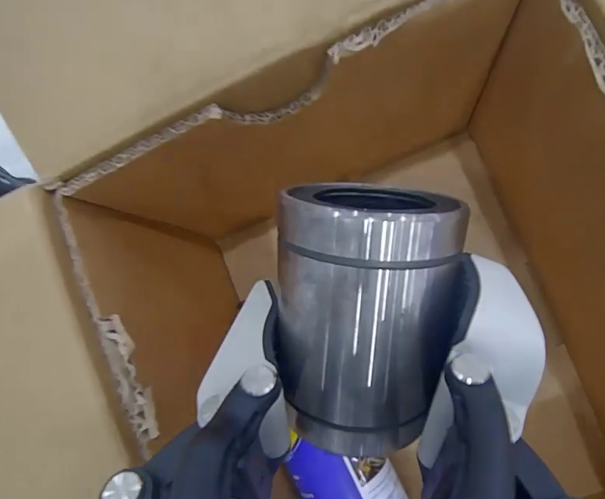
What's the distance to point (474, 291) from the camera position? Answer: about 9.0 cm
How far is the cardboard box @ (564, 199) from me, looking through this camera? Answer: about 18.8 cm
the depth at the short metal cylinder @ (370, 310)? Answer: about 8.2 cm
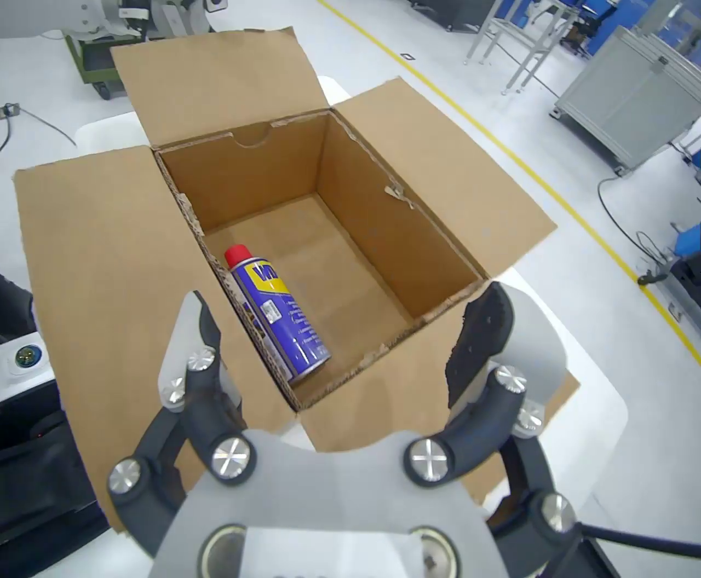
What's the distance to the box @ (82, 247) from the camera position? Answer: about 19.7 cm
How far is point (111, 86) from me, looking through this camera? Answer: about 134.5 cm
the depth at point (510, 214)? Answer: about 29.7 cm
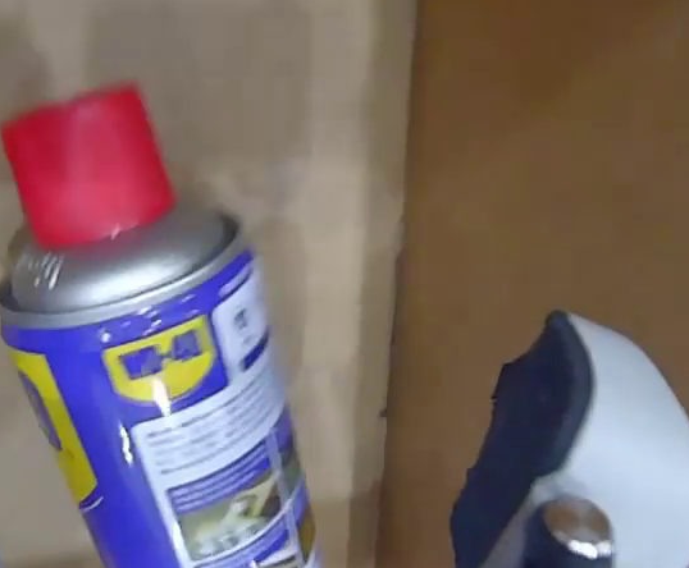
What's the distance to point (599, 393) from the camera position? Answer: about 9.0 cm
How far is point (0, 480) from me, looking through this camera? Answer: about 17.8 cm
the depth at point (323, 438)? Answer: about 22.3 cm
